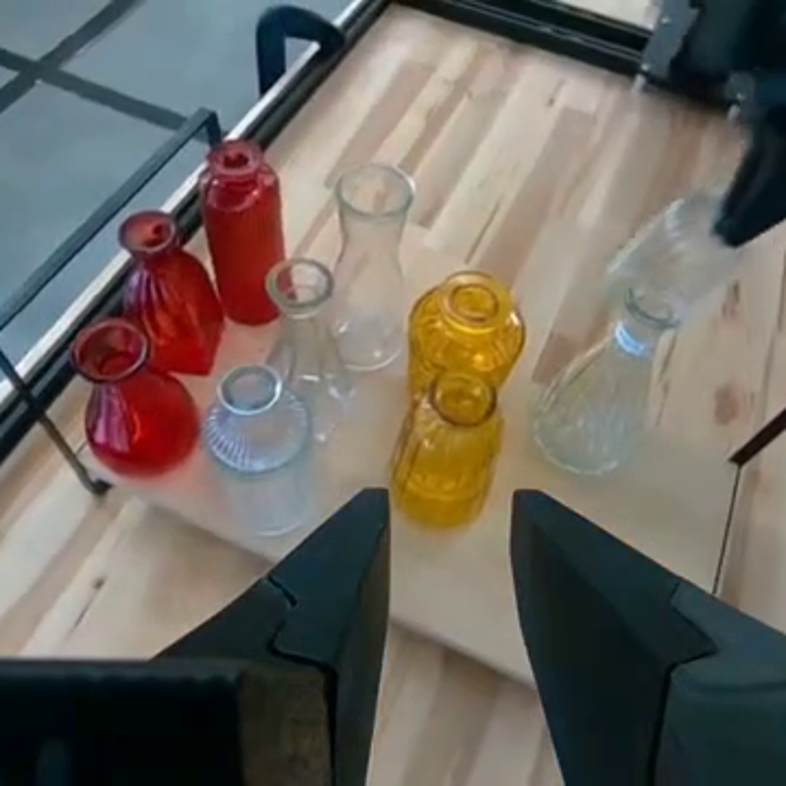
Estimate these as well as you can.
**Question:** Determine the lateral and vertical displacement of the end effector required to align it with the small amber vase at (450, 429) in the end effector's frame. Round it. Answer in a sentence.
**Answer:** The alignment correction needed for the small amber vase at (450, 429) in the gripper's own frame is 2 centimetres to the right and 9 centimetres down.

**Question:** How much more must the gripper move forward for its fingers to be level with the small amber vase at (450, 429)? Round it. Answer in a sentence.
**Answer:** In the gripper's forward direction, the gap from the tips to the small amber vase at (450, 429) measures 25 centimetres.

